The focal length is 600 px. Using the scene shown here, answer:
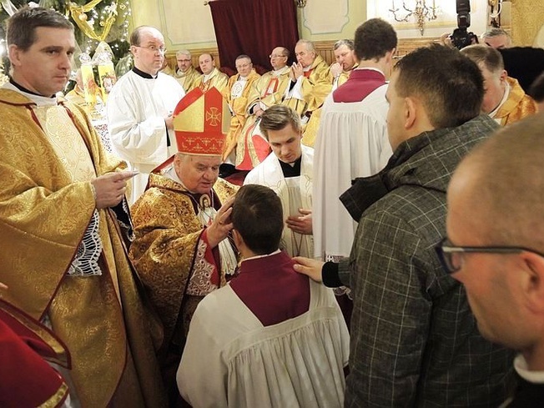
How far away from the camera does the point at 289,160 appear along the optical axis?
3.36 metres

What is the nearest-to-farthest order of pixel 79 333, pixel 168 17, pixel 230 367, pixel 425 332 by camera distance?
pixel 425 332
pixel 230 367
pixel 79 333
pixel 168 17

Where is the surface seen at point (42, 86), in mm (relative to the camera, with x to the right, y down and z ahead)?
(-948, -485, 2469)

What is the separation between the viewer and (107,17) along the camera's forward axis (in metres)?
9.16

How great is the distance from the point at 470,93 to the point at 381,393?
0.77 meters

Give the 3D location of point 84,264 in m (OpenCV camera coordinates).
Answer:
(-0.75, 0.24, 2.40)

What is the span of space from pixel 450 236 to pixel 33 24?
2069 mm

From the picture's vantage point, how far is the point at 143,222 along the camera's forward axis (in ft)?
9.23

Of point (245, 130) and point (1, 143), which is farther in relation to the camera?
point (245, 130)

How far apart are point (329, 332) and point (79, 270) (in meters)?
1.03

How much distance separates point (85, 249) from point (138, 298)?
0.43 m

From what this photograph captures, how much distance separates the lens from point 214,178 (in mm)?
2913

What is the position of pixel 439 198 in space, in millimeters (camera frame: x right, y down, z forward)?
(394, -12, 1419)

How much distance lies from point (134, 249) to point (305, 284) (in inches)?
41.6

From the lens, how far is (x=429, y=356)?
1510 millimetres

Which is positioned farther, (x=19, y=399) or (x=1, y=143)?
(x=1, y=143)

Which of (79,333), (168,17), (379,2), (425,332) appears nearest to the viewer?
(425,332)

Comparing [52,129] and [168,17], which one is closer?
[52,129]

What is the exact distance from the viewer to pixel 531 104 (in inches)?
131

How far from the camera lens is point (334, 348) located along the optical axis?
7.33 feet

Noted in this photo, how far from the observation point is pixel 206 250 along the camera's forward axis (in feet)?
8.71

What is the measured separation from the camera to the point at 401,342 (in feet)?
4.68

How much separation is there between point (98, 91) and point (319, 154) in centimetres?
401
